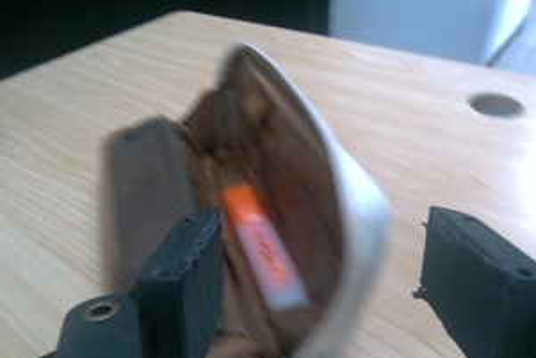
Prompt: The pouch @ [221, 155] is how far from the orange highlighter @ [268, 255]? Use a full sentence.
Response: Measured in 3D, the distance from the orange highlighter @ [268, 255] to the pouch @ [221, 155] is 12.5 cm.

